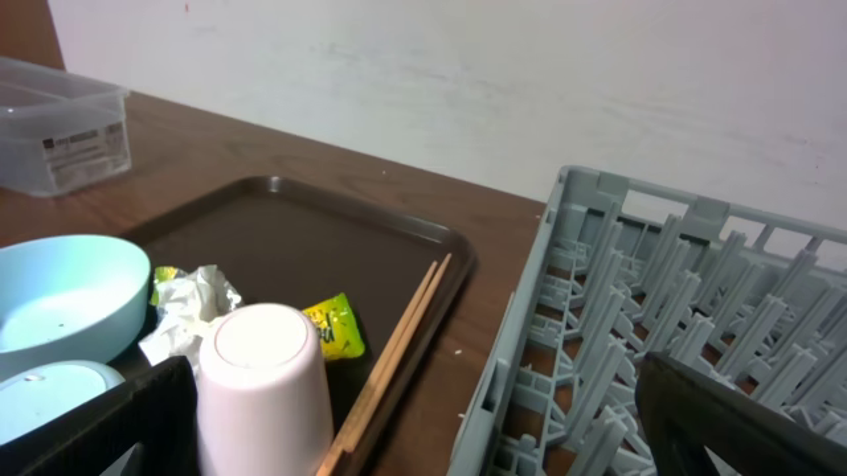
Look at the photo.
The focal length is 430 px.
How far forward along the approach axis does the pale blue bowl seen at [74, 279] sit relative to the gripper's fingertips?
Around 0.205 meters
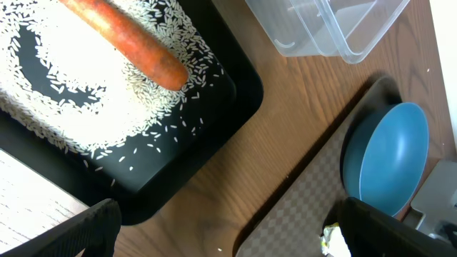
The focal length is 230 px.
How far forward along the approach axis does the pale blue bowl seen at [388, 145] sit relative to the gripper's fingertips?
Around 0.297 meters
